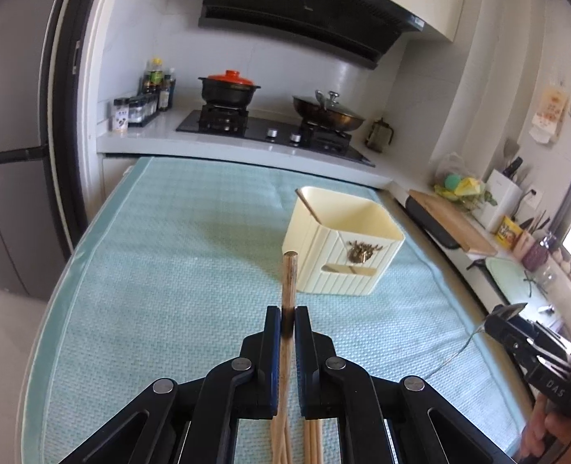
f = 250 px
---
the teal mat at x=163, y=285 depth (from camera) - 329mm
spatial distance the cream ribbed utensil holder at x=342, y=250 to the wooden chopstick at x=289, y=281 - 220mm
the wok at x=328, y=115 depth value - 875mm
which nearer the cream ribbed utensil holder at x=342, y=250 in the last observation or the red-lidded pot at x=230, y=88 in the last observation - the cream ribbed utensil holder
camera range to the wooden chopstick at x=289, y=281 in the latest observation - 139mm
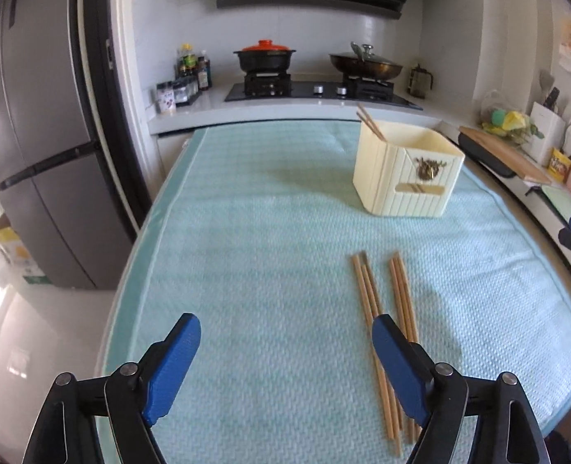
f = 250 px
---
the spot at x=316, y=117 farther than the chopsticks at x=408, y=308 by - 474mm
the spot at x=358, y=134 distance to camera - 676mm
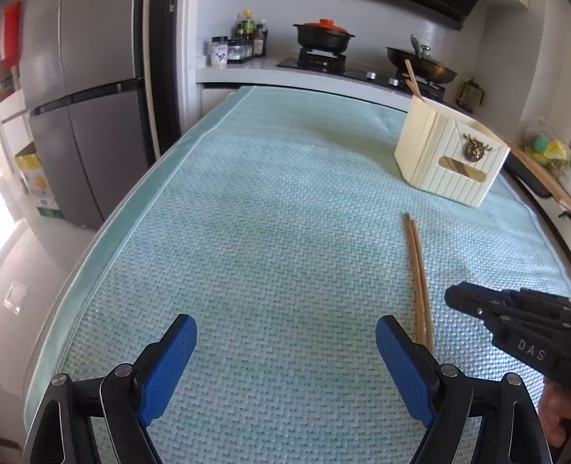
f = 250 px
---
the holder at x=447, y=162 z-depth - 306mm
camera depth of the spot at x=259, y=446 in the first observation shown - 189mm
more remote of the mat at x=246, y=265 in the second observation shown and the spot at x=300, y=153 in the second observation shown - the spot at x=300, y=153 in the second observation shown
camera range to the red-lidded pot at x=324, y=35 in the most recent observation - 726mm
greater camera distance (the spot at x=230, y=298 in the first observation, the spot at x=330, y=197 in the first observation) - the spot at x=330, y=197 in the first observation
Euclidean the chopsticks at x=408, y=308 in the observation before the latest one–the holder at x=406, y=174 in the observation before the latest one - 192mm
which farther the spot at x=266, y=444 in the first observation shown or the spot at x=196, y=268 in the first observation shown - the spot at x=196, y=268 in the first observation shown
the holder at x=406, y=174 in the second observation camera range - 337mm
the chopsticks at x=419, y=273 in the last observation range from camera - 220mm
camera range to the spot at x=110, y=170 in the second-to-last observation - 693mm
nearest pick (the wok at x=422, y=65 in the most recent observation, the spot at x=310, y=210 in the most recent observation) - the spot at x=310, y=210 in the most recent observation
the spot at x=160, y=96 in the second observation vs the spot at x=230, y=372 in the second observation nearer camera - the spot at x=230, y=372 in the second observation
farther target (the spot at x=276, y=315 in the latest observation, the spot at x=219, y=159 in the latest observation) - the spot at x=219, y=159 in the latest observation
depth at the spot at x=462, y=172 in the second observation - 551mm
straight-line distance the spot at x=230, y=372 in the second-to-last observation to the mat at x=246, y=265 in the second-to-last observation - 138mm
